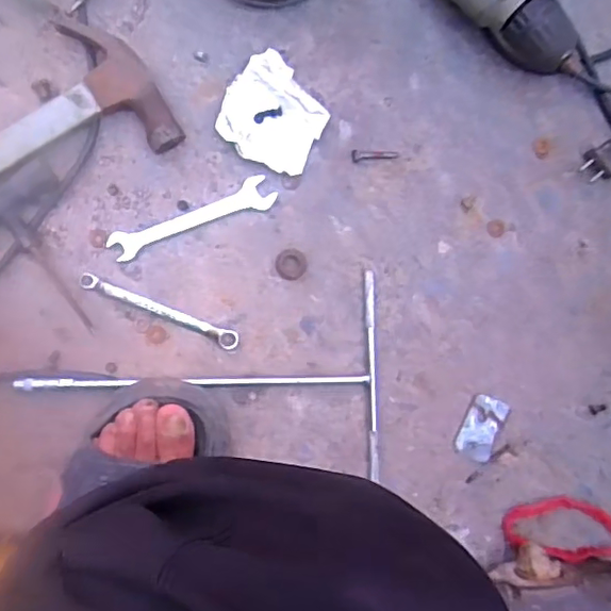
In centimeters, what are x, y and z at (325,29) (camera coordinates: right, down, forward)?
(1.6, -23.0, 51.7)

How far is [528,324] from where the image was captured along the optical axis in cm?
53.0

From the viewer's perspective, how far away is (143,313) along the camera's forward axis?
20.31 inches

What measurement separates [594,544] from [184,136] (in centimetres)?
49.2

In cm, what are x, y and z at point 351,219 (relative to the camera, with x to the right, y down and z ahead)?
(3.9, -7.2, 52.4)

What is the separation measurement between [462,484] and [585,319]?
0.579ft

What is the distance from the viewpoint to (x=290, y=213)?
0.52 metres

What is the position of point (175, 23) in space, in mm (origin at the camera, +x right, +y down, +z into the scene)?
(-109, -235, 517)

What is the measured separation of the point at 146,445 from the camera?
0.47 metres

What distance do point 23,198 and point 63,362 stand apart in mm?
137

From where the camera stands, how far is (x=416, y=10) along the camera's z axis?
0.53 m

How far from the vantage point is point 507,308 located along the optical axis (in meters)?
0.53

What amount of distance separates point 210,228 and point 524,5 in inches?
11.66

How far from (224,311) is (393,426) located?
0.17 metres

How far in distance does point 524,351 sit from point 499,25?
0.863 ft

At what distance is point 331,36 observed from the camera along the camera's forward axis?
1.701ft

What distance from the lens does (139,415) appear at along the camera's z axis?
478 mm

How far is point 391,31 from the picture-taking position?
0.52m
